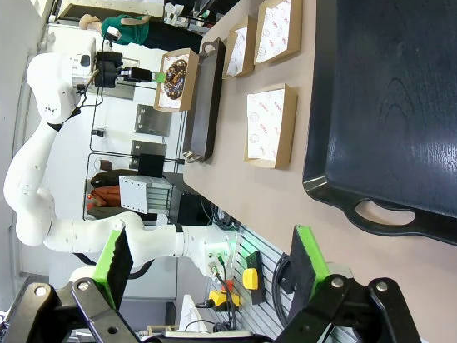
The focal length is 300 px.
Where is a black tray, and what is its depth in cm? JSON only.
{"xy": [197, 135], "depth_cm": 102.9}
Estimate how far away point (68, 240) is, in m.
0.805
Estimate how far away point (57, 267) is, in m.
4.155
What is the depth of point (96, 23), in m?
2.778
